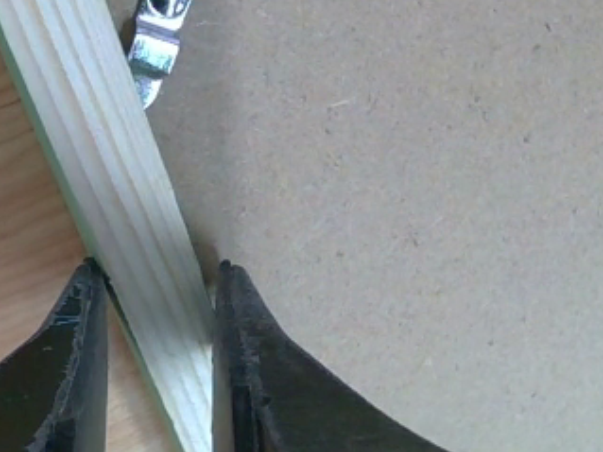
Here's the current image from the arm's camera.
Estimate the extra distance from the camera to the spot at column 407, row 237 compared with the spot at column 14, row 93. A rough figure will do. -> 2 in.
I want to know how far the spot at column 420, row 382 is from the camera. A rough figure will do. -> 8 in.
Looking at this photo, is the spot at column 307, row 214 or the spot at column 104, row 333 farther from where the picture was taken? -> The spot at column 307, row 214.
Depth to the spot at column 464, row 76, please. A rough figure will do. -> 6 in.
